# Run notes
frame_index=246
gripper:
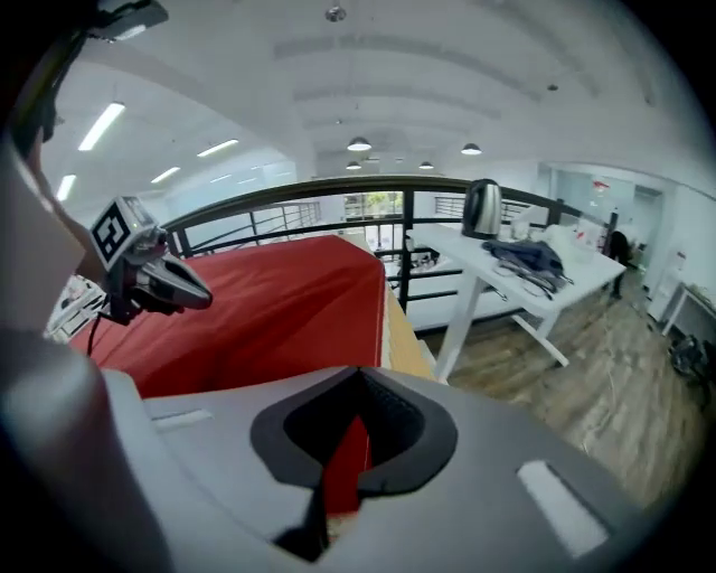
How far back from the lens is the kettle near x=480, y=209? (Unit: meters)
0.506 m

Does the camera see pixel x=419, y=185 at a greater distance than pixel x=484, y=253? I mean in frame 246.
Yes

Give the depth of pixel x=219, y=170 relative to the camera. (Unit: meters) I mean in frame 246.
3.758 m

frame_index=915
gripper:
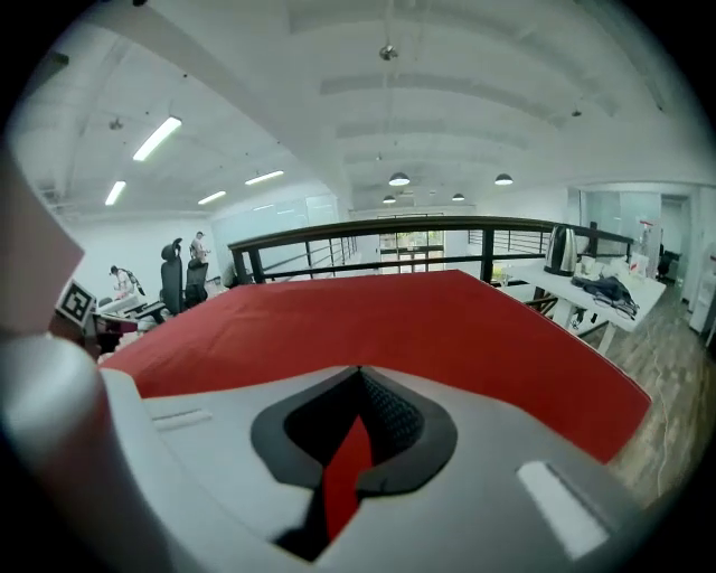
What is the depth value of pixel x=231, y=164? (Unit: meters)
3.627 m

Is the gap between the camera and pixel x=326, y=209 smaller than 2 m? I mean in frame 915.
No

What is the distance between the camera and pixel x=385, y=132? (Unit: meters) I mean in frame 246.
4.181 m

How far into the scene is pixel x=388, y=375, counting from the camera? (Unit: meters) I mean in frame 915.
0.096 m

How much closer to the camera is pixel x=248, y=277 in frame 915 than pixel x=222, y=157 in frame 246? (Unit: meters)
2.464 m

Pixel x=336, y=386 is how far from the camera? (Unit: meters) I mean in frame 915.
0.087 m

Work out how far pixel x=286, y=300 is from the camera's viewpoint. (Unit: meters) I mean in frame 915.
0.600 m

